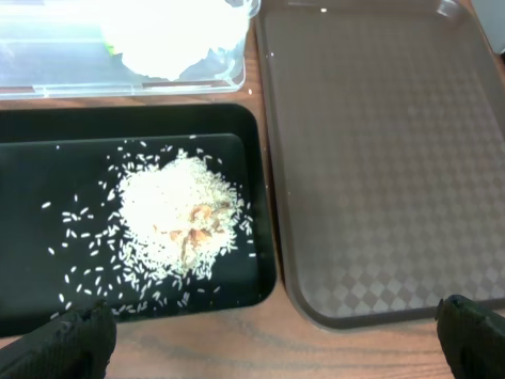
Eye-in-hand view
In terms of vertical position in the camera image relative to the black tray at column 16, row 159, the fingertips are further down.
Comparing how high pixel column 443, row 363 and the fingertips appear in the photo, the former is lower.
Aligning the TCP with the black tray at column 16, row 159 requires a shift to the left.
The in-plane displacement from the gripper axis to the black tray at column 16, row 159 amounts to 0.239 m left and 0.041 m down.
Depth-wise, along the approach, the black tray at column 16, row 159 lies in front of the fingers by 0.229 m.
